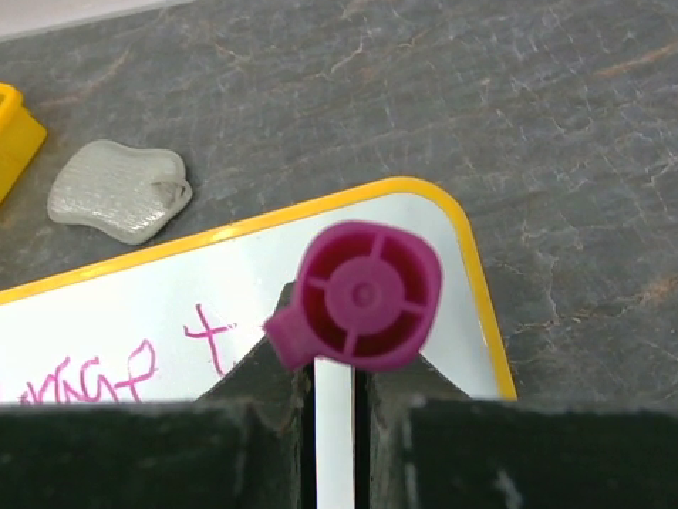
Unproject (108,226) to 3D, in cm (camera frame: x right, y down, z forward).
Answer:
(-20.3, -2.5, 49.0)

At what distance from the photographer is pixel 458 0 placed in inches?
18.79

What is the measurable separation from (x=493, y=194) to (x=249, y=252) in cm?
22.9

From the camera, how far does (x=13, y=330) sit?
0.251 m

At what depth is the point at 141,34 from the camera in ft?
2.007

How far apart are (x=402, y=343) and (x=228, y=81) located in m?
0.508

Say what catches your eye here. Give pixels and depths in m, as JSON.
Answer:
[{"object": "magenta marker", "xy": [361, 293], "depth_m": 0.070}, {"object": "writing", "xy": [50, 381], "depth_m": 0.251}]

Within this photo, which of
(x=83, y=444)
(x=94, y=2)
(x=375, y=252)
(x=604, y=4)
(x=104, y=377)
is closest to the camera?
(x=83, y=444)

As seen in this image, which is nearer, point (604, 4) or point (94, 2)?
point (604, 4)

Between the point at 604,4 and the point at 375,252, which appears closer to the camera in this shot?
the point at 375,252

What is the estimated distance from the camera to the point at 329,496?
0.749ft

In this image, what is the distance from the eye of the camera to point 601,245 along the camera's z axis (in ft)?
1.161

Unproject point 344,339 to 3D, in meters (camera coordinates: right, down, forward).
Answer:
(0.001, 0.011, 0.072)

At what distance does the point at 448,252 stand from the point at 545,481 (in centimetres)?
17.2

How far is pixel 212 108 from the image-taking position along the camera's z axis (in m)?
0.525

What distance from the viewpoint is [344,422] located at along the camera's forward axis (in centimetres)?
22.1

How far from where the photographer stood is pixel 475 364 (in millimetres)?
207
